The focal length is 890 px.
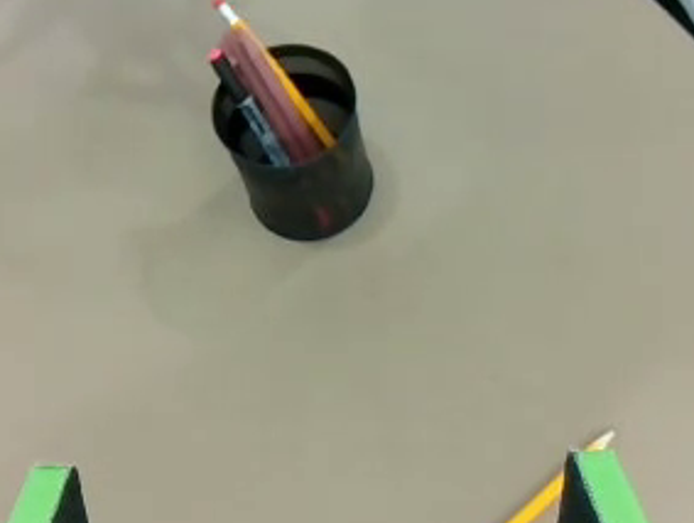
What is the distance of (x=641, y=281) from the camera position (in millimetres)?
527

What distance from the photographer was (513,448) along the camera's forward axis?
49.7 centimetres

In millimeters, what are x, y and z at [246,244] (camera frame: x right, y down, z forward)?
(-64, -11, 568)

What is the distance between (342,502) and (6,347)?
0.803 ft

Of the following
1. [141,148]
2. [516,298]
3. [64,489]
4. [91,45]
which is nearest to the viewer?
[64,489]

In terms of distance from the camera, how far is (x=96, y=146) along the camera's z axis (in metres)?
0.612

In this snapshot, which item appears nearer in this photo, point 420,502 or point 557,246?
point 420,502

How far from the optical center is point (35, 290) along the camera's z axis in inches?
22.57

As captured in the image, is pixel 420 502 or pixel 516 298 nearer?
pixel 420 502

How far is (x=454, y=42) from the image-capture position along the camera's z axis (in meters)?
0.610

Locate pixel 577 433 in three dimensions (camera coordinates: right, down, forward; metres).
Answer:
(0.133, 0.099, 0.496)

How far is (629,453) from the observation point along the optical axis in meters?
0.487

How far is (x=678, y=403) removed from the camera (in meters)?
0.494

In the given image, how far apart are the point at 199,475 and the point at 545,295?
0.764 feet

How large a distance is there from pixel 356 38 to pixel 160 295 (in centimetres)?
22.9

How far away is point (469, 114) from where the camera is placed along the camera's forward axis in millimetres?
587

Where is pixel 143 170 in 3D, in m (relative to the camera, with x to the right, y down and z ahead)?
(-0.140, -0.062, 0.600)

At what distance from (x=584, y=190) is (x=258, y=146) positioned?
8.22 inches

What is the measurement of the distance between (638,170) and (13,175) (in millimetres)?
435

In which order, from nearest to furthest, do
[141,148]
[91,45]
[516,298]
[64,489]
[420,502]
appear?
[64,489]
[420,502]
[516,298]
[141,148]
[91,45]

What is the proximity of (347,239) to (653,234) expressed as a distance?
194 millimetres

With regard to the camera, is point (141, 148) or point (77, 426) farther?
point (141, 148)

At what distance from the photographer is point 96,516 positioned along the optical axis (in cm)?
50.9
